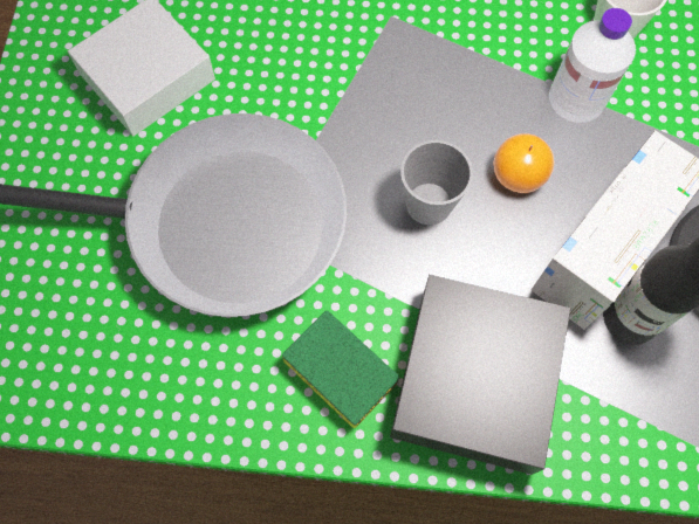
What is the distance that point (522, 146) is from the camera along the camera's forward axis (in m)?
0.87

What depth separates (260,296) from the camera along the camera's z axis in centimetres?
87.1

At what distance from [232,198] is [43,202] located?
20.4 centimetres

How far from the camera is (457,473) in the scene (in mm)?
813

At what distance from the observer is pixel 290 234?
897 millimetres

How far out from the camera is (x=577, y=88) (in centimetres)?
89.5

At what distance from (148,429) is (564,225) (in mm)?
506

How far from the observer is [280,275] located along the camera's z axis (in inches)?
34.64

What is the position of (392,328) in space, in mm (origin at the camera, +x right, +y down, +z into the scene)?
(47, 71, 865)

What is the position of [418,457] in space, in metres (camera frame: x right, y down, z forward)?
(0.070, 0.199, 0.818)

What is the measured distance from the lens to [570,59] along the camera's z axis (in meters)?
0.88

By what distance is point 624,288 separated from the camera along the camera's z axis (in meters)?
0.81

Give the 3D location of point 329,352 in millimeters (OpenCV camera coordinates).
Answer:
(-21, 94, 827)

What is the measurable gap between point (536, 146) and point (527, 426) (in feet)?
0.99

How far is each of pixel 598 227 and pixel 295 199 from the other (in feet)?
1.08

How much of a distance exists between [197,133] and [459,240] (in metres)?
0.32

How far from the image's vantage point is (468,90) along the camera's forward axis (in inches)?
38.09
